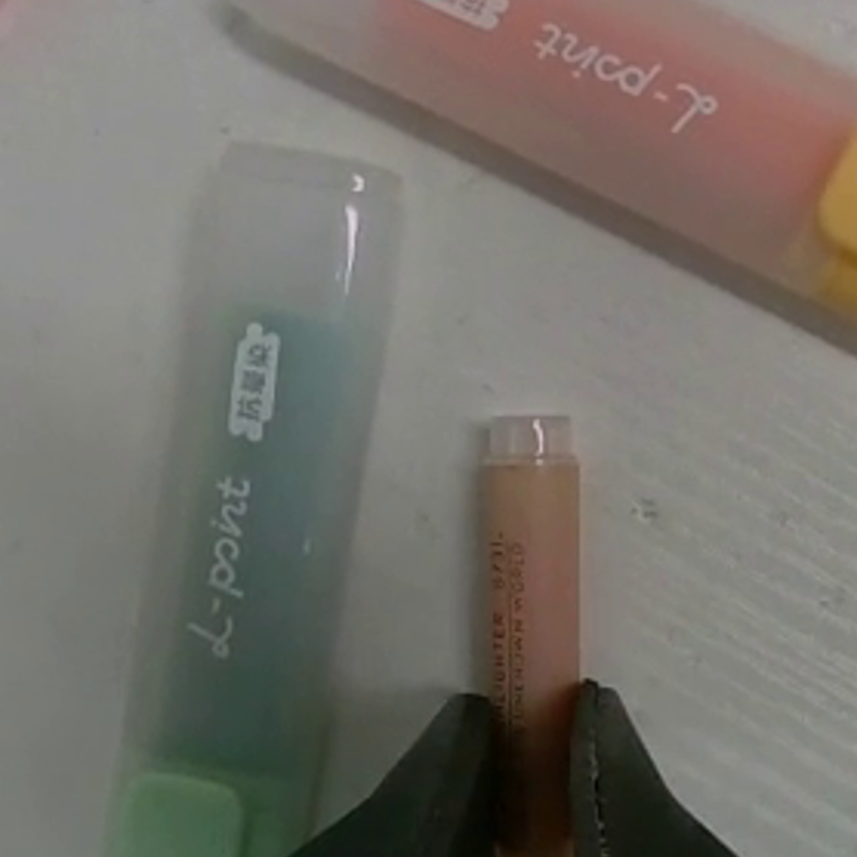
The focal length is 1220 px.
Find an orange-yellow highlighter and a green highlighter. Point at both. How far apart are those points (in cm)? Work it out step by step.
Orange-yellow highlighter: at (633, 90), depth ≈ 13.4 cm
Green highlighter: at (291, 260), depth ≈ 14.0 cm
Difference in the image plane ≈ 4.3 cm
Depth difference = 14.0 - 13.4 = 0.6 cm
Straight-line distance = √(difference in the image plane² + depth difference²) = √(4.3² + 0.6²) = 4.3 cm
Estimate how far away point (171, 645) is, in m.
0.150
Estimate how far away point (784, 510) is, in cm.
14.8
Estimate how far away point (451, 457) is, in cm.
15.0
